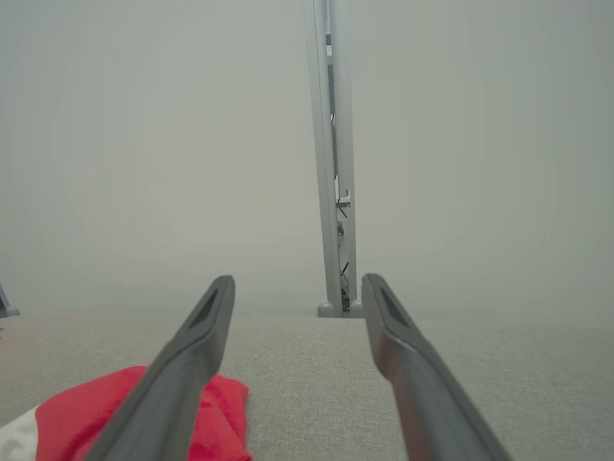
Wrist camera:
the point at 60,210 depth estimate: 30.7 inches
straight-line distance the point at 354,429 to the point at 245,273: 21.3 inches
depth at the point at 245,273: 29.7 inches
